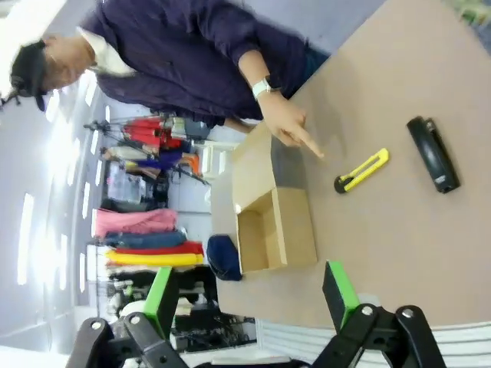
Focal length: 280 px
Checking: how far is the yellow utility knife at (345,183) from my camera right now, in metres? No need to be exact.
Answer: Approximately 0.53 m.
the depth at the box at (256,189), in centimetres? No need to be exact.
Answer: I'd say 72 cm.
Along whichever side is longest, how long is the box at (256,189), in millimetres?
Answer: close to 403 mm
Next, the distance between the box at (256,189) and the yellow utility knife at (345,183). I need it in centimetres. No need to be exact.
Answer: Roughly 25 cm.
